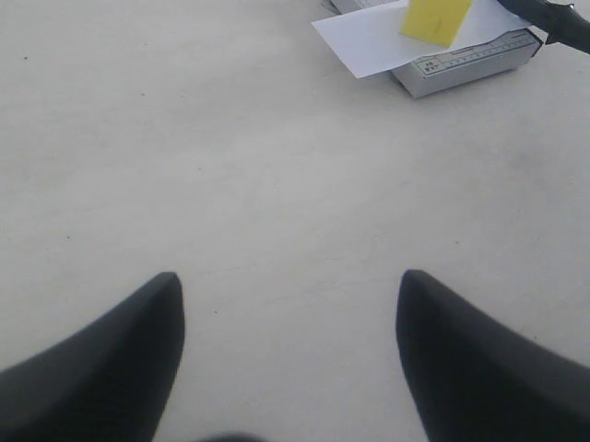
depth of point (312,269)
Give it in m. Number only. 0.382
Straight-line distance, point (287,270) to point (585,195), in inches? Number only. 12.9
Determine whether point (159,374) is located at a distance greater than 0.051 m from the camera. yep
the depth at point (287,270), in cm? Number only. 37.9
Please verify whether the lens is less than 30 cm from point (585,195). nope
